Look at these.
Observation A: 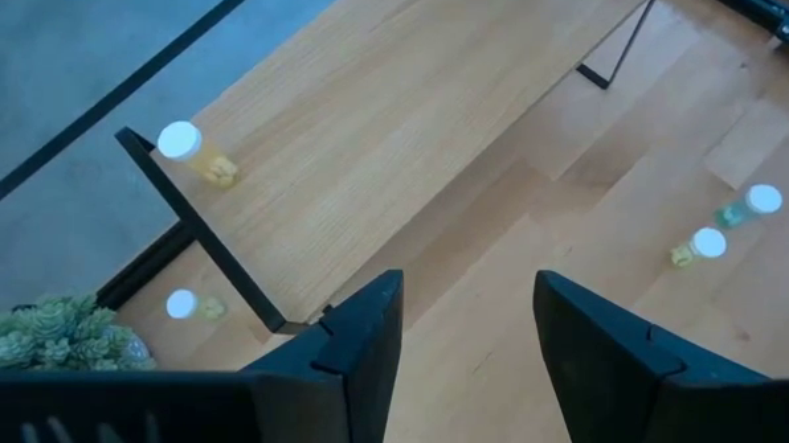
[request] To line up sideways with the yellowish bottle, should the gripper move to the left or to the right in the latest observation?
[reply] left
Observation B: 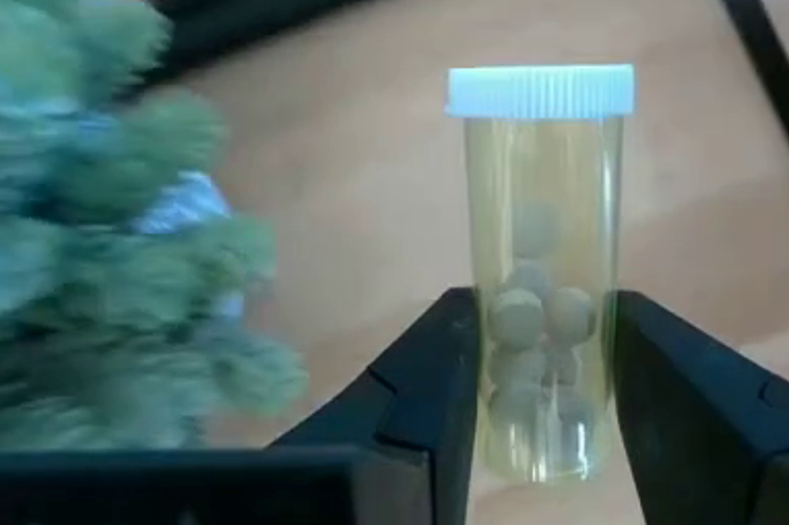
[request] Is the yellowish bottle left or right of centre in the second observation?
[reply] right
